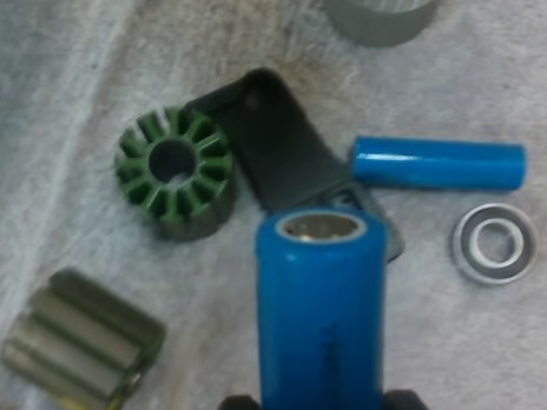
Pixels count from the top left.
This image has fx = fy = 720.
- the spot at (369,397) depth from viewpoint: 7.9 centimeters
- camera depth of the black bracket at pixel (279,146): 26.3 centimeters
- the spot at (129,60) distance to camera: 28.4 centimeters
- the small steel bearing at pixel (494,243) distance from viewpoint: 26.7 centimeters
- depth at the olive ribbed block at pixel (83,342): 22.6 centimeters
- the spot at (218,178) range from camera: 24.3 centimeters
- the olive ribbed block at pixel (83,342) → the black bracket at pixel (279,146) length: 9.7 centimeters
